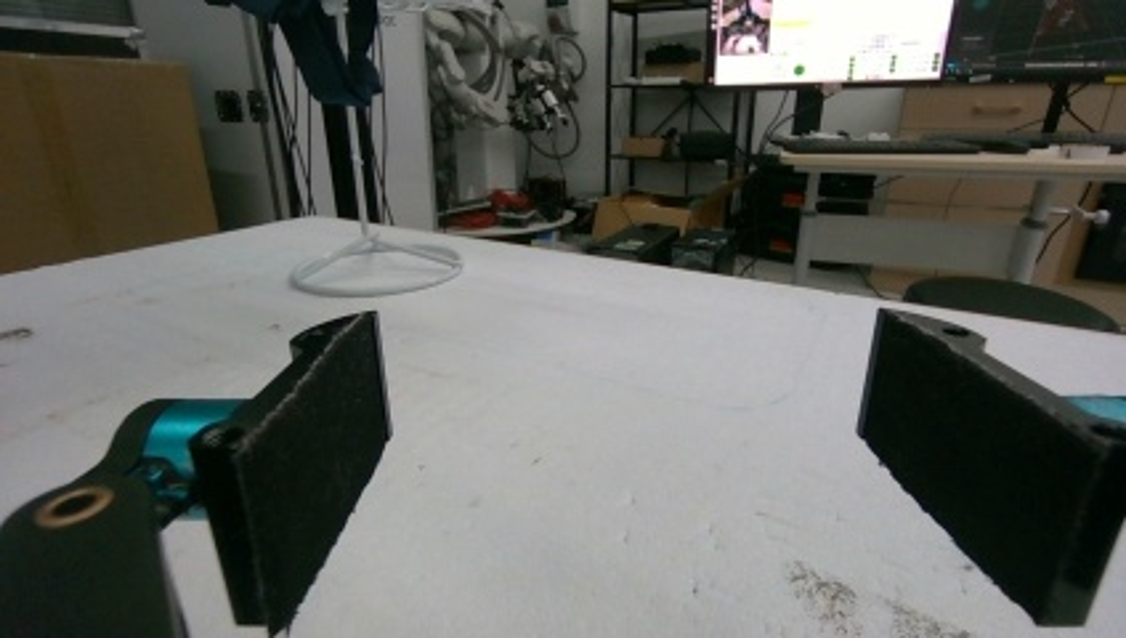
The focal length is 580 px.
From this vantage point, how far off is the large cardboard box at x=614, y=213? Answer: Approximately 270.1 centimeters
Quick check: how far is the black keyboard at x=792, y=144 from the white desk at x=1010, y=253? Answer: Approximately 77.9 centimeters
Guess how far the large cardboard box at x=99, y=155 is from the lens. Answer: Approximately 168.0 centimeters
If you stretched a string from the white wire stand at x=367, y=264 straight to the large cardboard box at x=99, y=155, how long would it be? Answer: Approximately 173.3 centimeters
